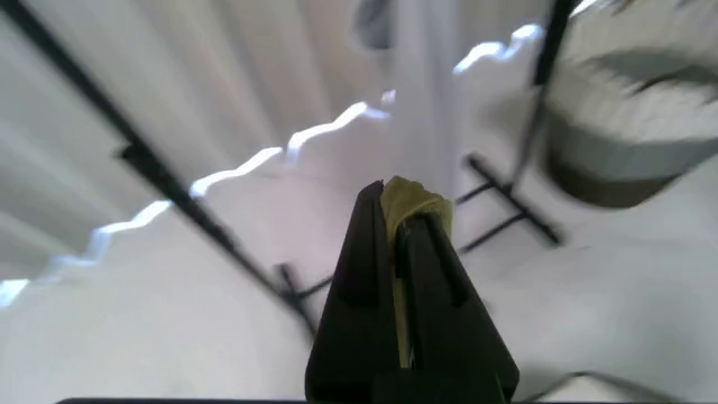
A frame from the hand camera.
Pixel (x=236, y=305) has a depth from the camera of 112.2 cm.
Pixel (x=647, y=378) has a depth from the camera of 83.6 cm.
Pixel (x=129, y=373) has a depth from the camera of 105.9 cm.
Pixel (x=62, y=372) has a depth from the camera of 109.6 cm.
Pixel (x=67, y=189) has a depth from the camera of 114.8 cm.
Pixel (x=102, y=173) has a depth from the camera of 116.7 cm.
